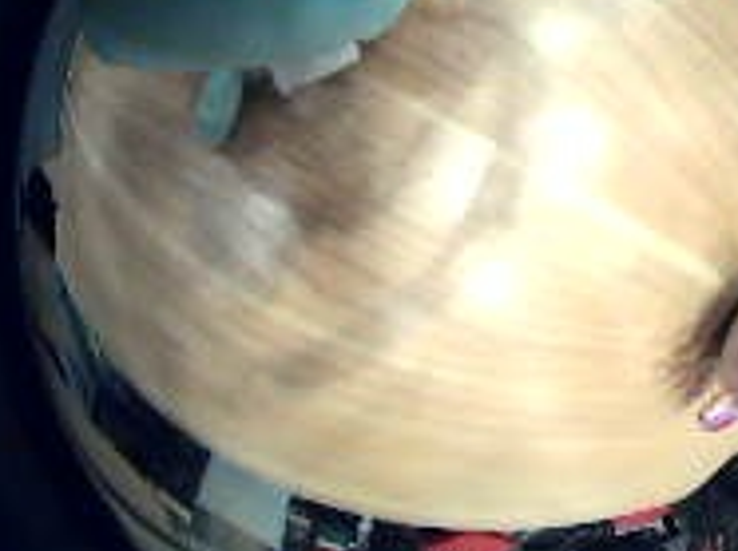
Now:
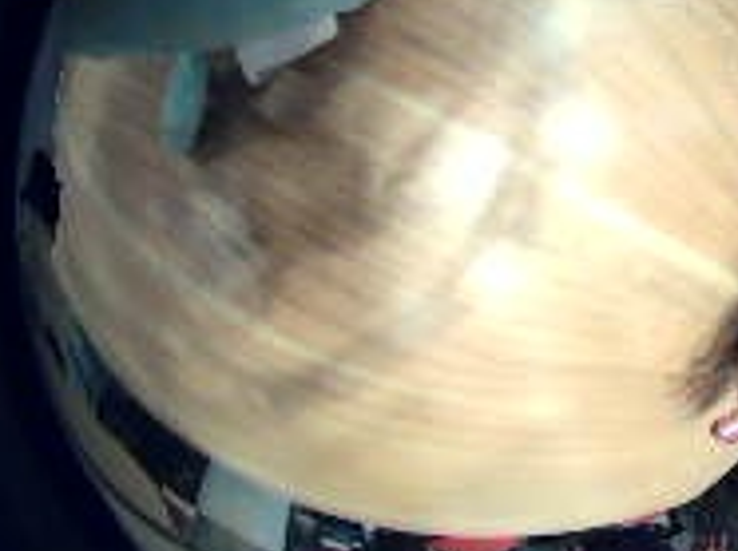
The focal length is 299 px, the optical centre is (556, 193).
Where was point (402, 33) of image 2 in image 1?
[409, 47]
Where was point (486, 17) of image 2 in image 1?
[479, 32]
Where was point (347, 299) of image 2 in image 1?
[354, 281]
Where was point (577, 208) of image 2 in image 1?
[562, 200]
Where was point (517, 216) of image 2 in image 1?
[509, 206]
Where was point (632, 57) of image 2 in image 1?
[611, 67]
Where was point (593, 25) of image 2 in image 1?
[576, 40]
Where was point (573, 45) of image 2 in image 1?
[558, 57]
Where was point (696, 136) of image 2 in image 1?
[670, 138]
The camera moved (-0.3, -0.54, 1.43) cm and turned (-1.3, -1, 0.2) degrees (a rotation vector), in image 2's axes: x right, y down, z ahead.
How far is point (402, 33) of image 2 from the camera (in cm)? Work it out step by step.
In image 1: (409, 47)
Lens distortion: too large to triangulate
Estimated depth ≈ 7.7 cm
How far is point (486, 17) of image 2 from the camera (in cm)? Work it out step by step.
In image 1: (479, 32)
Lens distortion: too large to triangulate
Estimated depth ≈ 8.3 cm
